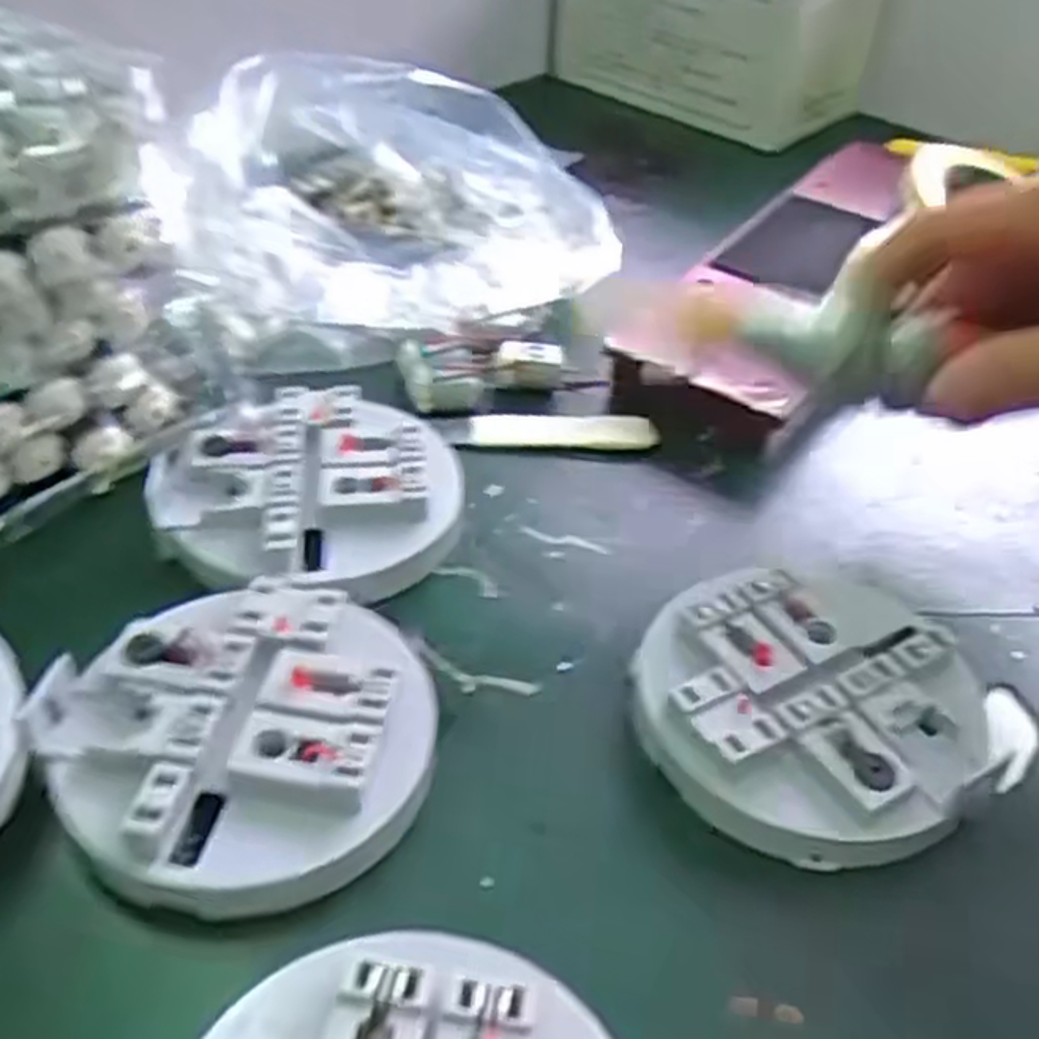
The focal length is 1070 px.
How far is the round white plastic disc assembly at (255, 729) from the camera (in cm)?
30.4
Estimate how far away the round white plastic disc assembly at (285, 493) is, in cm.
38.4
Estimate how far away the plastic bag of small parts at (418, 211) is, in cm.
50.3
